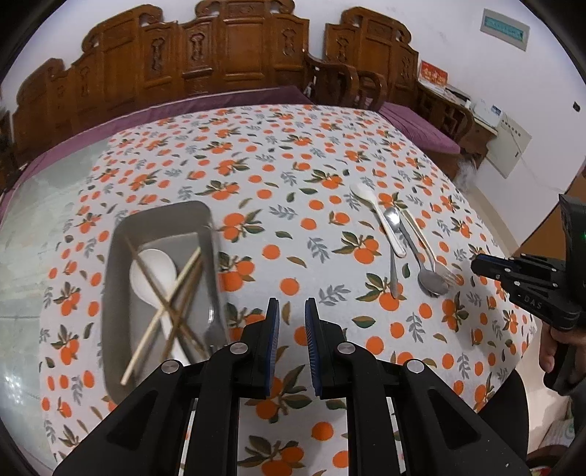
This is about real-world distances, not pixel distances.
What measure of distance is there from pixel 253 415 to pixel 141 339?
13.9cm

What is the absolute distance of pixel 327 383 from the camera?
0.07m

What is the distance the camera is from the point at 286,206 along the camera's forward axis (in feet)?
1.04

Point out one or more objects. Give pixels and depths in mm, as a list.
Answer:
- white spoon [155,272]: 207 mm
- steel tray [116,263]: 192 mm

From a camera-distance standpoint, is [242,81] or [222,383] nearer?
[222,383]

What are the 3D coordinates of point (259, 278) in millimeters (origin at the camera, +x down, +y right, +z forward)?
(33, -36, 247)

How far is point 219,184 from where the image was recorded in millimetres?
330

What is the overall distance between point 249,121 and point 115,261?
1.447 feet

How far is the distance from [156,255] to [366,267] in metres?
0.25

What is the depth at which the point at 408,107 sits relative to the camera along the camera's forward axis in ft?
3.93

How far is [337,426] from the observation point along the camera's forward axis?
162 millimetres

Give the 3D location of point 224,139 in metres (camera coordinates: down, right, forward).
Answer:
(-0.229, -0.143, 0.415)

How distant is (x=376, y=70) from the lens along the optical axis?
1.02 metres

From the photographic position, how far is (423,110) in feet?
3.64

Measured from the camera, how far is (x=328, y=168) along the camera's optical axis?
0.39 metres

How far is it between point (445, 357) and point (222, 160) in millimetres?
457

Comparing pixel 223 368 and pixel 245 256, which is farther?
pixel 245 256

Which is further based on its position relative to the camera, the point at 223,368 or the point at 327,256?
the point at 327,256
